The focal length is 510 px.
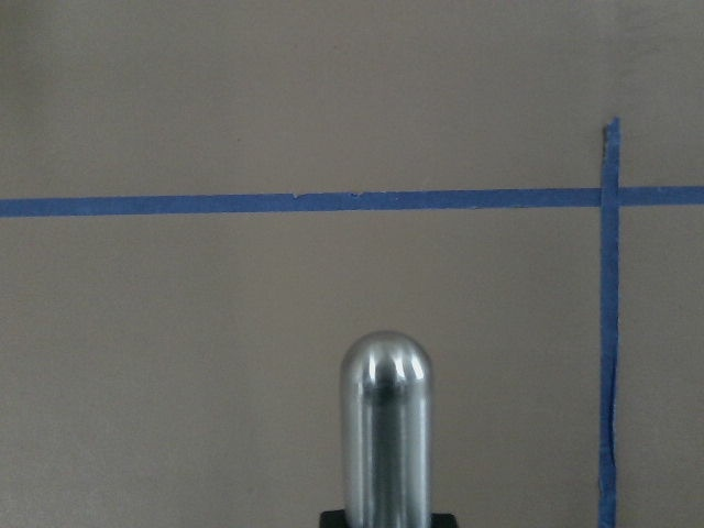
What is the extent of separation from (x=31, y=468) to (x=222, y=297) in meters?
0.147

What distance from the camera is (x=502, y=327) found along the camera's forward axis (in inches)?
10.82

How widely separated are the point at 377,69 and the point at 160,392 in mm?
210

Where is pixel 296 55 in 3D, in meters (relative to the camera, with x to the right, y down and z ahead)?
(-0.029, -0.111, 0.268)

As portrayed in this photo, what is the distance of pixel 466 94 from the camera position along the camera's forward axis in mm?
268

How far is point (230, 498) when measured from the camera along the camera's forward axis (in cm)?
28.5

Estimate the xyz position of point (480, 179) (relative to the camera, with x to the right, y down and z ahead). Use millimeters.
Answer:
(67, -46, 270)

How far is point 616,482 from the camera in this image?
0.278 metres

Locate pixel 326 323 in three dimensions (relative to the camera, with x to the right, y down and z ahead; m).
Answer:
(-0.014, 0.031, 0.277)

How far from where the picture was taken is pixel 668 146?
0.267m

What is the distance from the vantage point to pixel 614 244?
0.889 ft

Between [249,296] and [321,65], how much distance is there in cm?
12.8

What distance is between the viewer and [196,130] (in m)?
0.272

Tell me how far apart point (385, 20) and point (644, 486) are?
28.6cm

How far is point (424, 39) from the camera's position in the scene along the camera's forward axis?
0.266 m

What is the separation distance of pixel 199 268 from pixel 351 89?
125 mm

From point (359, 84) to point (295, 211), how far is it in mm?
75

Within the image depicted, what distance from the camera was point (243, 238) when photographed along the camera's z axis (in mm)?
275
